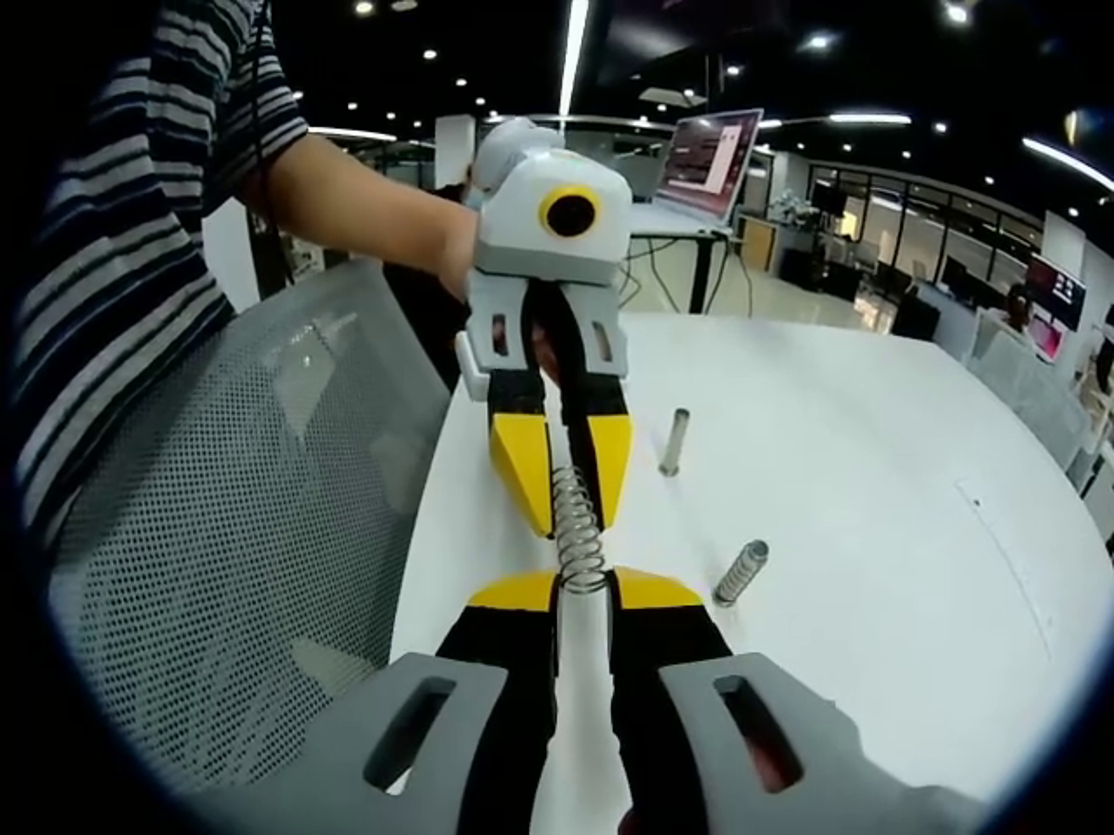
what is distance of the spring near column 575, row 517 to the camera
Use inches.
5.2 in

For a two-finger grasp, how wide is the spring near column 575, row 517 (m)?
0.017 m

